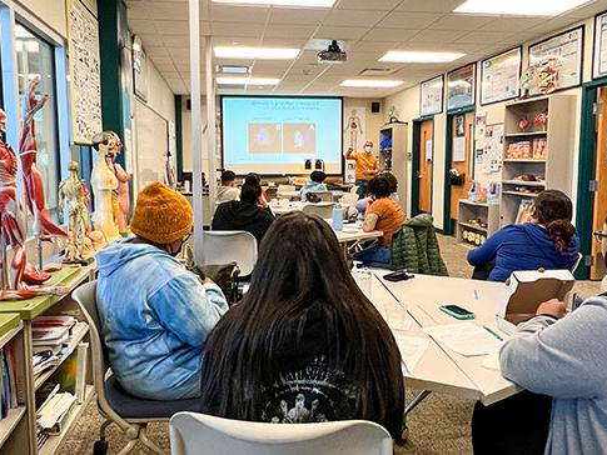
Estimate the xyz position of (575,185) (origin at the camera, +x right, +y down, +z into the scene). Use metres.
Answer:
(2.75, -0.42, 5.74)

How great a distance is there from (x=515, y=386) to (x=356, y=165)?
9.09 meters

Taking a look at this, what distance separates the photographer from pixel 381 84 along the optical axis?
32.8 ft

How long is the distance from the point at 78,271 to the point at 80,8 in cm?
240

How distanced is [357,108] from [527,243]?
9708 millimetres

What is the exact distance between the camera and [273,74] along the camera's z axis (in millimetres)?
8765

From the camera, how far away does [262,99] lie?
37.3ft

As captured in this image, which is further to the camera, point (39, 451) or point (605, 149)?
point (605, 149)

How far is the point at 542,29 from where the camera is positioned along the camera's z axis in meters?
5.83

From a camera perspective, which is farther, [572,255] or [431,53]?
[431,53]

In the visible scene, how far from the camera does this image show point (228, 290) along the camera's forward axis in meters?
3.07

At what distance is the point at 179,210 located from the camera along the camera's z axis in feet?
6.31

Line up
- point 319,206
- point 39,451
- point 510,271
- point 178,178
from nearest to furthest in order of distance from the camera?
1. point 39,451
2. point 510,271
3. point 319,206
4. point 178,178

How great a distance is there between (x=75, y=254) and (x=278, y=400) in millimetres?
1930

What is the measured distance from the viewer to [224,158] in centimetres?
1129

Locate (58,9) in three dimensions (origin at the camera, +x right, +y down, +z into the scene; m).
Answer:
(-1.54, -1.37, 3.48)

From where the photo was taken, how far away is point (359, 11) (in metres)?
5.15

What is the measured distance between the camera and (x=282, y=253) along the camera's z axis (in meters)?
1.25

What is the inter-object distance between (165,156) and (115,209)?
222 inches

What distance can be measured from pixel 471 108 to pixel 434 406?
19.2 feet

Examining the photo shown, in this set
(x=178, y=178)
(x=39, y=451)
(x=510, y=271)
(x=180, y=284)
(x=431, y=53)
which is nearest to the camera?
(x=180, y=284)

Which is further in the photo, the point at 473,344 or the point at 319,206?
the point at 319,206

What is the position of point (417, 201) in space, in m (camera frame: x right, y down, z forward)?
(2.10, -0.47, 10.44)
